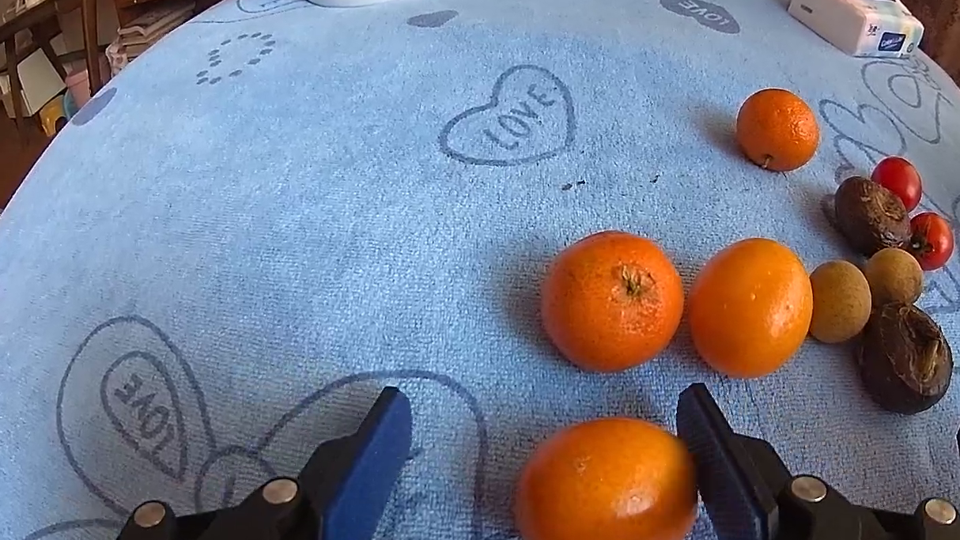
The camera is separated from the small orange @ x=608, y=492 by 9 centimetres.
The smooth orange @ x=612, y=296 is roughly 4 centimetres across.
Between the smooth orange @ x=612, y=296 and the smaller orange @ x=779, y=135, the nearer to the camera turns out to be the smooth orange.
